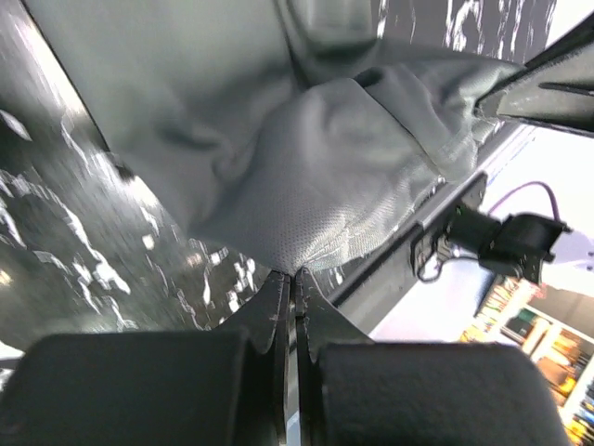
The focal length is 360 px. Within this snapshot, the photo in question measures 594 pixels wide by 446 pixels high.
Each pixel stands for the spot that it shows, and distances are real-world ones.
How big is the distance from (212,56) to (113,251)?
5.18 inches

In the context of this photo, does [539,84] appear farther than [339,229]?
Yes

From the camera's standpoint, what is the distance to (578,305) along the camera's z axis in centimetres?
380.7

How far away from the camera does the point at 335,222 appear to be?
15.3 centimetres

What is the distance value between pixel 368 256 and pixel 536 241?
0.720 feet

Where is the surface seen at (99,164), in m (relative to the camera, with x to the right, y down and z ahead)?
(-0.108, -0.033, 0.195)

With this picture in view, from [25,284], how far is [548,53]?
0.32 metres

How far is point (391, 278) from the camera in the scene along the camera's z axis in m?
0.51

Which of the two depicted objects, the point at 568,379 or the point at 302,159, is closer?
the point at 302,159

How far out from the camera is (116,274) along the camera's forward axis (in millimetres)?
228

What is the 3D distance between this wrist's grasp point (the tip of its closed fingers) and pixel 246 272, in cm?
16.6

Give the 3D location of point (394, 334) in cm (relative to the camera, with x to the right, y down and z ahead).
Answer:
(16.7, 18.5, 62.2)

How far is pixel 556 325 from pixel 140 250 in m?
4.60

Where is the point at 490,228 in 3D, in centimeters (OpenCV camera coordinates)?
(27.4, 0.2, 51.2)

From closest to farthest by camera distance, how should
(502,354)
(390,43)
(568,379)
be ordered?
1. (502,354)
2. (390,43)
3. (568,379)

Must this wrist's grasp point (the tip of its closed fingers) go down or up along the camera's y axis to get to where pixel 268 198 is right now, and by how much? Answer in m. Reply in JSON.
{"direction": "up", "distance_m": 0.032}

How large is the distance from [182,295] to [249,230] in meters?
0.14

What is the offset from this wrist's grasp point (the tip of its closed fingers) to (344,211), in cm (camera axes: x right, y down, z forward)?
(2.2, -2.6, 1.0)

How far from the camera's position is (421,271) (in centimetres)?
56.7

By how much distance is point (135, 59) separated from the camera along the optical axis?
0.18 meters

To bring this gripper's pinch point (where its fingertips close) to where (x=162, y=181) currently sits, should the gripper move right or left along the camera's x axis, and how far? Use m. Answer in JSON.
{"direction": "left", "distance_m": 0.079}

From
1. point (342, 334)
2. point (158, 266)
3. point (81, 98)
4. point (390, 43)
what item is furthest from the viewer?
point (390, 43)

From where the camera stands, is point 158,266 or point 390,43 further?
point 390,43

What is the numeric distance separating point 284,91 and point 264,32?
0.133ft

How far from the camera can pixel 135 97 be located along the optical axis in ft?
0.63

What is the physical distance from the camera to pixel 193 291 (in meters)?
0.28

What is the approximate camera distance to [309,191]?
15.9 cm
